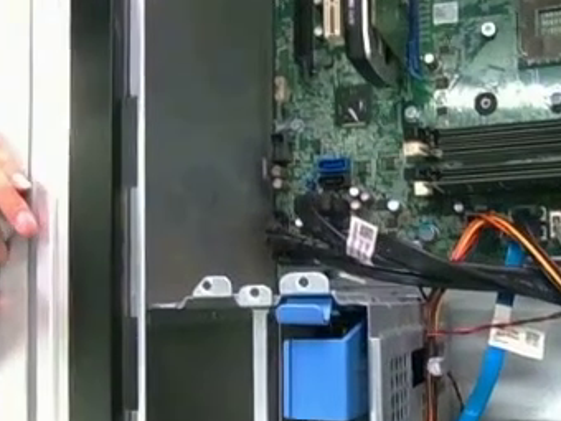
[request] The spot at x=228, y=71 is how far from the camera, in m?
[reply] Maybe 0.335 m.
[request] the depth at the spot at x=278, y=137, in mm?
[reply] Its depth is about 377 mm.
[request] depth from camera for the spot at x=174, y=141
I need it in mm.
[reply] It's 266 mm away.
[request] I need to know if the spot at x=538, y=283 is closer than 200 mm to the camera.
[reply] no
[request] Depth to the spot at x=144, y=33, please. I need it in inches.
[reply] It's about 9.6 in away.
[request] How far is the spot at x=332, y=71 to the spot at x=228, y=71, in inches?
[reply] Around 2.7 in, point to point.
